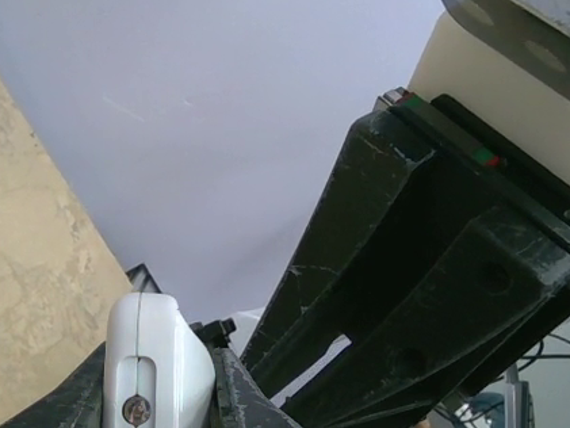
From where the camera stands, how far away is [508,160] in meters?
0.158

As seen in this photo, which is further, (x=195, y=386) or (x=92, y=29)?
(x=92, y=29)

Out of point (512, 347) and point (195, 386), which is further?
point (512, 347)

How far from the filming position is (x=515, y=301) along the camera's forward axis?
0.461 ft

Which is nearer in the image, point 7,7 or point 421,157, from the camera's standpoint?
point 421,157

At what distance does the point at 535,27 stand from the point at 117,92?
661 mm

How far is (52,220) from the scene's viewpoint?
604mm

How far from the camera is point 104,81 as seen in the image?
28.08 inches

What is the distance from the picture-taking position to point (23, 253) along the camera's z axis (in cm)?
51.8

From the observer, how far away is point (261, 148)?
745 millimetres

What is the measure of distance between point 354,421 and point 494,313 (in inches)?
2.49

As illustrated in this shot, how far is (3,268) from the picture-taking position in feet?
1.549

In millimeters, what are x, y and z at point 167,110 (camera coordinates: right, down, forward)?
(-149, -129, 726)

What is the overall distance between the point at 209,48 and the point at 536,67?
613 millimetres

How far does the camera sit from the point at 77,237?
0.645m

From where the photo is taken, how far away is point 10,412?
391 mm

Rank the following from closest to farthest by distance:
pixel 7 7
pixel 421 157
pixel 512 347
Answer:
1. pixel 421 157
2. pixel 512 347
3. pixel 7 7

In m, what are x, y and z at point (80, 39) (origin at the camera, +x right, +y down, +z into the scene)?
(-0.250, -0.212, 0.698)

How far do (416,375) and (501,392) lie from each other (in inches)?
27.81

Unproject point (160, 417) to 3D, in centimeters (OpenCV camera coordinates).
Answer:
(-2.1, 3.5, 9.6)

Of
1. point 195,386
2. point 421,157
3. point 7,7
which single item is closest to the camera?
point 195,386

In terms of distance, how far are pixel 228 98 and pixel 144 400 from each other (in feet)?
2.146

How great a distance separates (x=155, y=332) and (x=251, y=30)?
65.0cm
